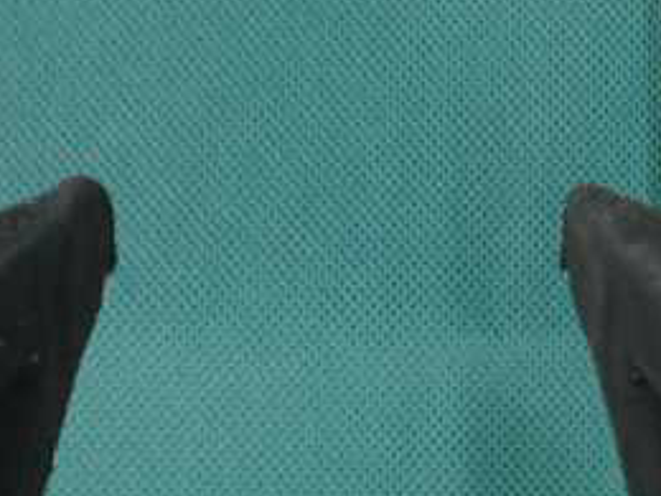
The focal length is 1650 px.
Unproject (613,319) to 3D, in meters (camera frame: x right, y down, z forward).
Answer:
(0.024, 0.006, 0.138)

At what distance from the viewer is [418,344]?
248 millimetres

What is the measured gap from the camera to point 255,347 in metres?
0.25

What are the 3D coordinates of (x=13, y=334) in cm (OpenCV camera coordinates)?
(-2.4, 0.7, 12.6)

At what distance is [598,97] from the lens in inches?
10.02

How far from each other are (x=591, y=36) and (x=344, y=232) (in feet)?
0.16

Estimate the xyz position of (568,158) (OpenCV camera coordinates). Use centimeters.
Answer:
(3.7, -1.4, 25.3)

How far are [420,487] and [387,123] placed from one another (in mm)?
55

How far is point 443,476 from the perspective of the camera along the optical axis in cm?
24.7

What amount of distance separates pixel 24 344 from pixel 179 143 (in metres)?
0.12

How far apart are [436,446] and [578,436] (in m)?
0.02

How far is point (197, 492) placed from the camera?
0.798 feet

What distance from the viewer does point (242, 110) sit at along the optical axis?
9.83 inches

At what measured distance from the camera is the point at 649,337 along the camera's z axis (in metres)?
0.13

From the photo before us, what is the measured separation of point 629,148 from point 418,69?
0.04 metres

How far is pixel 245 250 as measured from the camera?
0.25m

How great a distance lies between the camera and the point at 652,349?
4.99 inches
